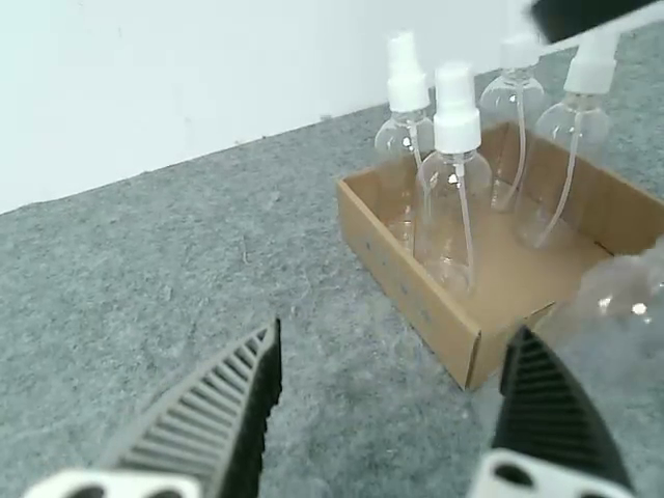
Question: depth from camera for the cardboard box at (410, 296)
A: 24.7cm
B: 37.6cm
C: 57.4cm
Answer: A

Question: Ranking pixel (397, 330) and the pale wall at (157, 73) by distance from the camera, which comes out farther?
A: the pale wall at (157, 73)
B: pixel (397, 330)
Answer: A

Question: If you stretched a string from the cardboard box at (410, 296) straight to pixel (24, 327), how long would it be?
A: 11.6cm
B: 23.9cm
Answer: B

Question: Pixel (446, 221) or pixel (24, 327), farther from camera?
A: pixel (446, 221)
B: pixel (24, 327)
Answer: B

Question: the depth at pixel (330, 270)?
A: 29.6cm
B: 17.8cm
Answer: A

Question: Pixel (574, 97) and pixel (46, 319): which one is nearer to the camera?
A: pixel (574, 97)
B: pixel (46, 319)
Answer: A

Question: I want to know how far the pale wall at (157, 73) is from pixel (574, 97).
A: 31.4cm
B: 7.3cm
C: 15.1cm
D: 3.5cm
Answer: A

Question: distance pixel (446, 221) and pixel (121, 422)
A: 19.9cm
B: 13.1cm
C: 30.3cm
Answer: A

